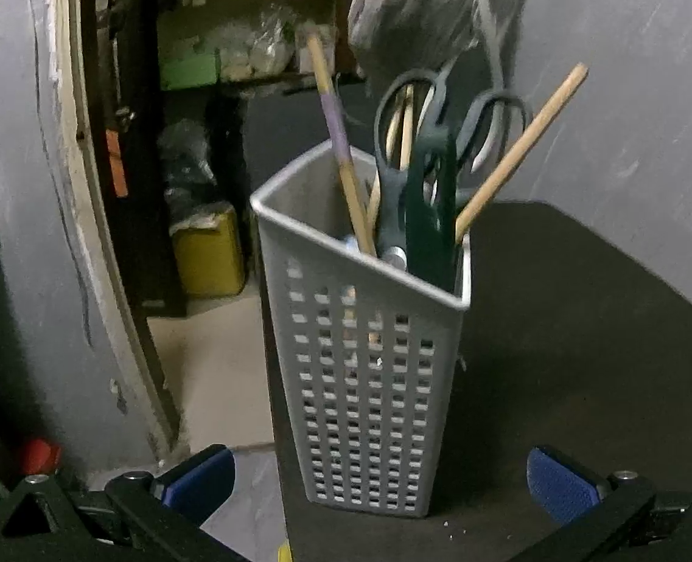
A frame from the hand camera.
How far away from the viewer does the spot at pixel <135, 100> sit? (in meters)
1.466 meters

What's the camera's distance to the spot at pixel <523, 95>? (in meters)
0.768 meters

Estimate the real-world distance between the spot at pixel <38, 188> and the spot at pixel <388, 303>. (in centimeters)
92.7 centimeters

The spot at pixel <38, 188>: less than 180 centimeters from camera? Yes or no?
yes

